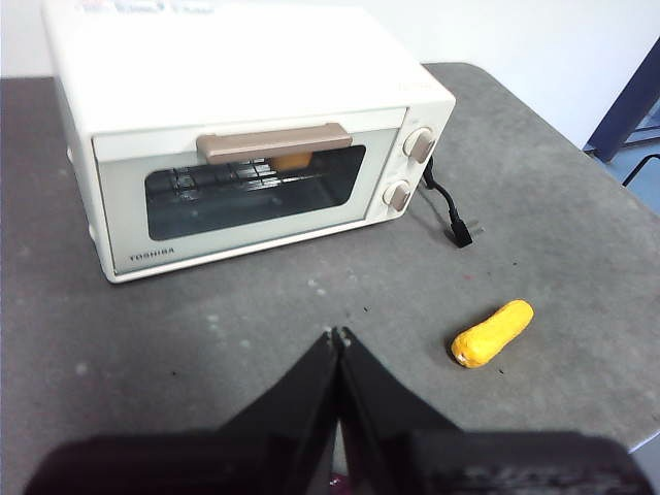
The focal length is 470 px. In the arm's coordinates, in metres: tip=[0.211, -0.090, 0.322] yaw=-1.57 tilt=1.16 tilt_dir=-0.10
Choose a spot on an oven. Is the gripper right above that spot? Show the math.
Oven: pixel (248, 62)
Where the gripper would land: below the image
Offset right in the image ≈ -0.064 m
Offset up in the image ≈ 0.365 m
Image right, in the arm's axes = (cos(yaw), sin(yaw)) = (cos(-1.57), sin(-1.57)) = (0.001, -1.000)
Image up, in the arm's axes = (-sin(yaw), cos(yaw)) = (1.000, 0.001)
Move = offset right × image right + offset up × image up = -0.064 × (0.001, -1.000) + 0.365 × (1.000, 0.001) = (0.365, 0.064) m
New position = tip + move = (0.211, -0.090) + (0.365, 0.064) = (0.576, -0.026) m
Distance to move = √(0.365² + 0.064²) = 0.371 m
Lined up (within 0.02 m)? 0.371 ≥ 0.02, so no
